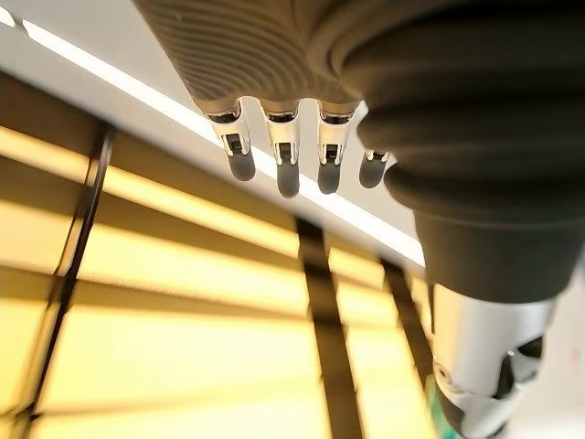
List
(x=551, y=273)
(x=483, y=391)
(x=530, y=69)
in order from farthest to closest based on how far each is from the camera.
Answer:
(x=483, y=391) → (x=551, y=273) → (x=530, y=69)

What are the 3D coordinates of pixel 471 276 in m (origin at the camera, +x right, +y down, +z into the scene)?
(0.041, 0.010, 0.068)

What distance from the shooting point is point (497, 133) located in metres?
0.045

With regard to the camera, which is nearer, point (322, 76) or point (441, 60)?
point (441, 60)

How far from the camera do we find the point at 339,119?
0.387ft

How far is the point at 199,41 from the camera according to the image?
0.063 metres

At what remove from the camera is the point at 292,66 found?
66mm

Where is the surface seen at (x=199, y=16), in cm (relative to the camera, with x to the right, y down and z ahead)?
(-2.1, -4.7, 6.2)

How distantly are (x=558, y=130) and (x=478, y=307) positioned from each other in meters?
0.046

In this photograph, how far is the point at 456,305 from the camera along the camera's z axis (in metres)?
0.077

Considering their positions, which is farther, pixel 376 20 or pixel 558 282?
pixel 558 282

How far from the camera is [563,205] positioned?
0.049 m

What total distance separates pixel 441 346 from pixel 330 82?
0.087 meters

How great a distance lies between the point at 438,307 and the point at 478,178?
1.79 inches

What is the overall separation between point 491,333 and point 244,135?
12.3 cm

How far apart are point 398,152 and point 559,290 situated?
5.4cm

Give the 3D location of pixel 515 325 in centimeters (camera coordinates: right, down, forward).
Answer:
(5.6, 2.3, 7.4)

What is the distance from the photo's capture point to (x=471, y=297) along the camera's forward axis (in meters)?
0.073

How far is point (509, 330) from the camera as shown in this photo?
0.248 ft

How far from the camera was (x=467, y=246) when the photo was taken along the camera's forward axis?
0.064 metres

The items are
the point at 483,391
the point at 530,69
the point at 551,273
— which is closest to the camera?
the point at 530,69

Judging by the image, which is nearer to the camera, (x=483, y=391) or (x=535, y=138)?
(x=535, y=138)

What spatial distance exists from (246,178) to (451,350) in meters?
0.132
